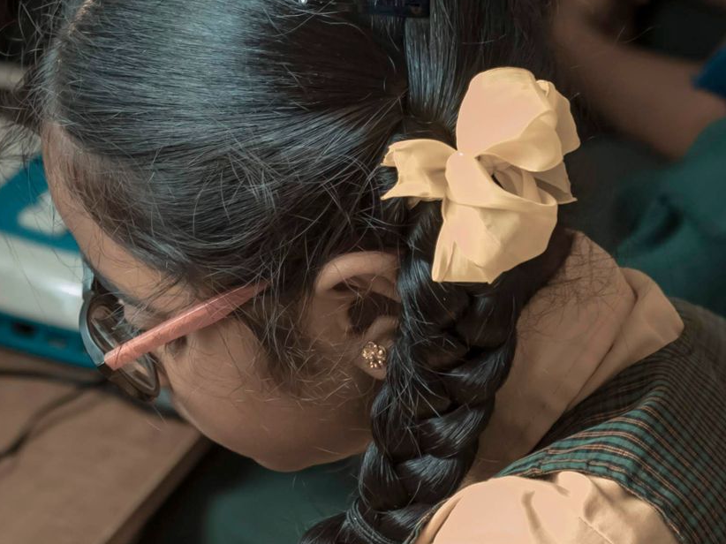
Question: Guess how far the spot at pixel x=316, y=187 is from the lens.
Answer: Maybe 100 centimetres.

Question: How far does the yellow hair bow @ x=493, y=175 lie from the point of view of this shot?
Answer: Approximately 97 centimetres.

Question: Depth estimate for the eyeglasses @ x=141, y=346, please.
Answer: I'd estimate 107 centimetres.

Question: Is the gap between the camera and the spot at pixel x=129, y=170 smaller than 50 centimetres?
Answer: No

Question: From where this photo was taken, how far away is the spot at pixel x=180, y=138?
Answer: Roughly 101 centimetres from the viewpoint.

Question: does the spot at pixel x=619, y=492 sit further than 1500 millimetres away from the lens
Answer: No

